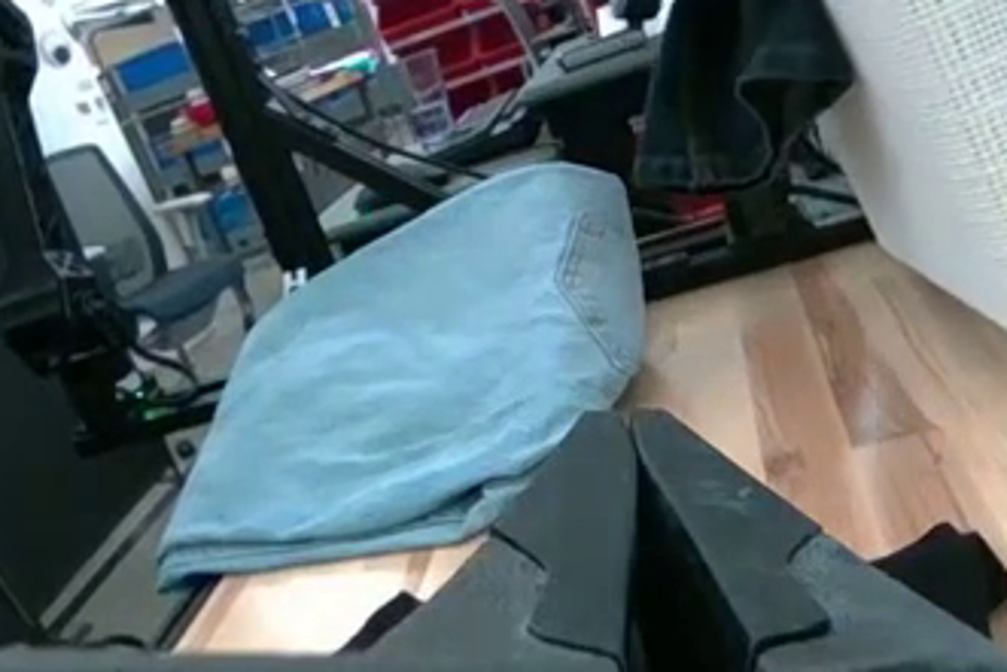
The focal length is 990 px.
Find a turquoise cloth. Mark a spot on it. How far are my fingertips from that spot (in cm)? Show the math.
Where the fingertips would meet: at (616, 456), depth ≈ 10.9 cm
Turquoise cloth: at (427, 363), depth ≈ 64.7 cm
Forward = object depth - fingertip depth = 64.7 - 10.9 = 53.8 cm
Right of the fingertips ≈ -7.1 cm
Down from the fingertips ≈ 3.1 cm
Total distance = √(forward² + right² + down²) = √(53.8² + (-7.1)² + 3.1²) = 54.4 cm
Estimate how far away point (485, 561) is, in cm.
7.1
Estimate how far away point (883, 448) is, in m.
0.483
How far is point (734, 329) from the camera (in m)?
0.683
